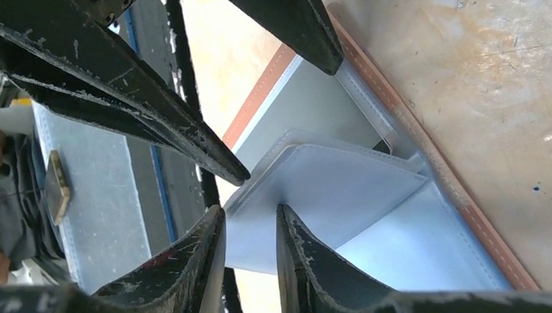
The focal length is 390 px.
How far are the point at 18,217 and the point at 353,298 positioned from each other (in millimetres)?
1125

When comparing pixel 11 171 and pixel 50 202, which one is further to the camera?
pixel 11 171

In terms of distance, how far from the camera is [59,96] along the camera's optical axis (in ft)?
0.44

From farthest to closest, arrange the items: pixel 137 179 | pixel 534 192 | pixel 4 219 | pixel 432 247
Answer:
pixel 4 219 > pixel 137 179 > pixel 432 247 > pixel 534 192

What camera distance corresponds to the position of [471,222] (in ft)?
0.45

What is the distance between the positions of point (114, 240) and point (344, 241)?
0.36 m

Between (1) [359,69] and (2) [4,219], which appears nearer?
(1) [359,69]

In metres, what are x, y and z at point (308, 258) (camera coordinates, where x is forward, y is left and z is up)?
(0.093, -0.008, -0.024)

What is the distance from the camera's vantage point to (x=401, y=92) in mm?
147

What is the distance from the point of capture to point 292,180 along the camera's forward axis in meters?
0.13

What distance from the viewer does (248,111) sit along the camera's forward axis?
221mm

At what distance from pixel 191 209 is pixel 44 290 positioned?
268mm

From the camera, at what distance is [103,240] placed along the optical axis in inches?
19.13

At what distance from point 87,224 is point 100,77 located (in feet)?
1.66

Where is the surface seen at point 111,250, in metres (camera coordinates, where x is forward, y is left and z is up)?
(0.465, 0.201, -0.114)

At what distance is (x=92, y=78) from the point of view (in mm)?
96

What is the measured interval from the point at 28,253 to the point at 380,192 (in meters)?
1.11

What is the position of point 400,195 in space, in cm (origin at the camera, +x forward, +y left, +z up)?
(15.0, -4.7, -1.5)

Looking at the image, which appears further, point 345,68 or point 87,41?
point 345,68

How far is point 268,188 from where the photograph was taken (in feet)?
0.44

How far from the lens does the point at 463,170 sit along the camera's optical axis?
13.5 centimetres

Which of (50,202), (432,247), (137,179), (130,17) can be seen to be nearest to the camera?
(432,247)

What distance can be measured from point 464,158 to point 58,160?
600 millimetres
